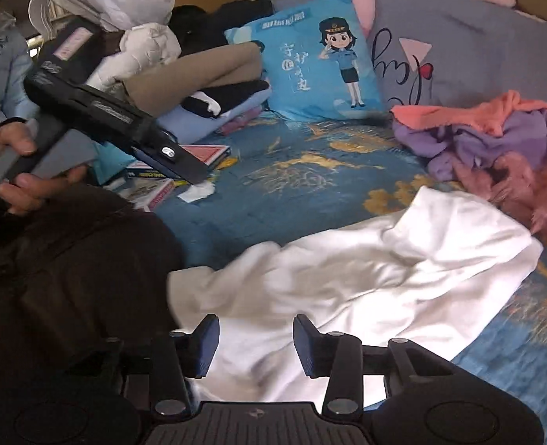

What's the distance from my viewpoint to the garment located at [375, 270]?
223 mm
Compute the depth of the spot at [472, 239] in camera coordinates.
253 mm
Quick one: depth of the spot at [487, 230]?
254 mm
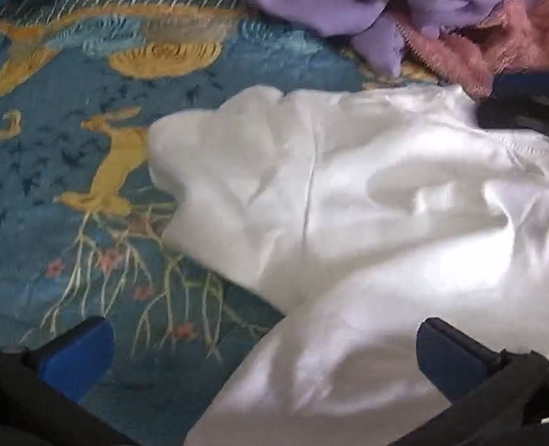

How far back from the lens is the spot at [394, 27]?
390 mm
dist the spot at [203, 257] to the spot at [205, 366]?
51 mm
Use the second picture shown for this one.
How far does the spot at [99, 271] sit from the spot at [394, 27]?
324 mm
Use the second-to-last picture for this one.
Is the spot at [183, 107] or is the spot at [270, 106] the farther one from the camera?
the spot at [270, 106]
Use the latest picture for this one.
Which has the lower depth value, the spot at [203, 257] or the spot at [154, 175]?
the spot at [203, 257]
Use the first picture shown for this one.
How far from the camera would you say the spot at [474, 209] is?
280 mm
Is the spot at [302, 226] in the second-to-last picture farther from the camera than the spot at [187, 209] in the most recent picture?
yes
